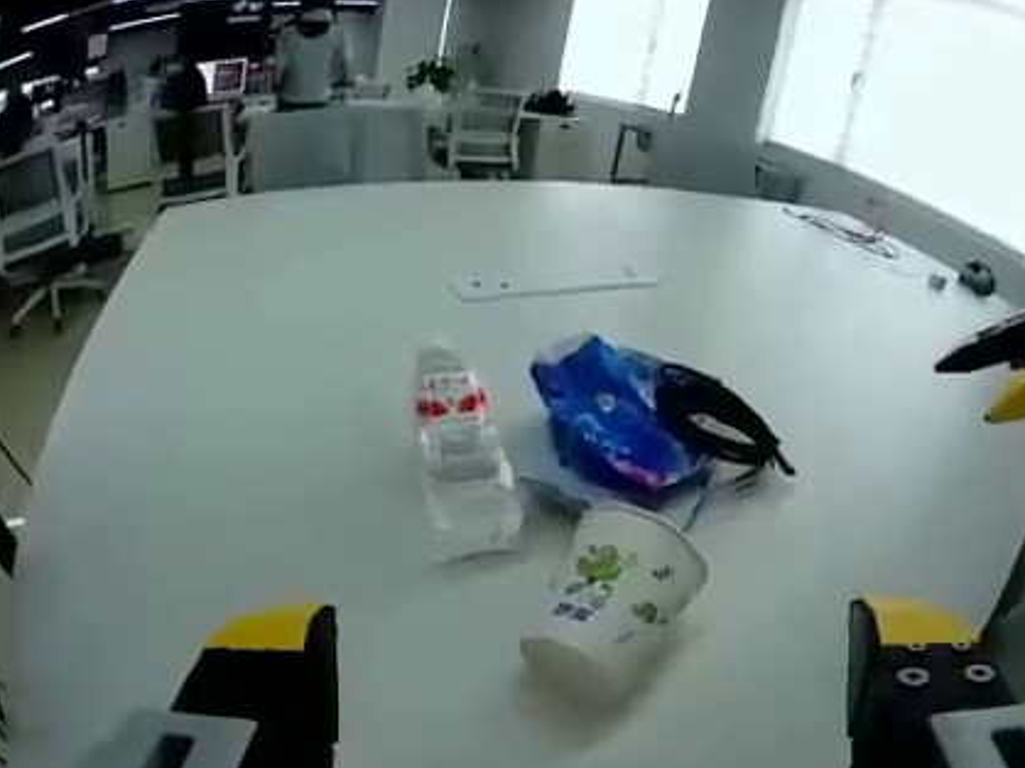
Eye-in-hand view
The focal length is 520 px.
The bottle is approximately 1.9 inches in width.
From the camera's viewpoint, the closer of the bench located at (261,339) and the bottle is the bottle.
